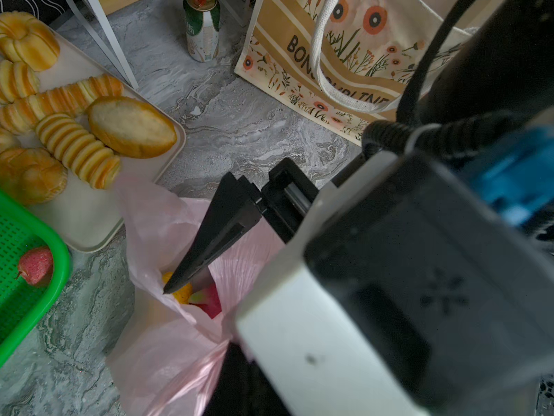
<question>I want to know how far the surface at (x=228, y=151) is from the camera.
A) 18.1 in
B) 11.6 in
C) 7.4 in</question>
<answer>A</answer>
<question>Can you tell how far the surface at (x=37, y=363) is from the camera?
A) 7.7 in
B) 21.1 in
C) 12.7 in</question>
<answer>C</answer>
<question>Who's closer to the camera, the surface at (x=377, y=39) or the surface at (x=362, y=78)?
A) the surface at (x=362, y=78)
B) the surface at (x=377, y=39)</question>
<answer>B</answer>
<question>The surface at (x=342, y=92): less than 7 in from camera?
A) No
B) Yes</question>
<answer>A</answer>
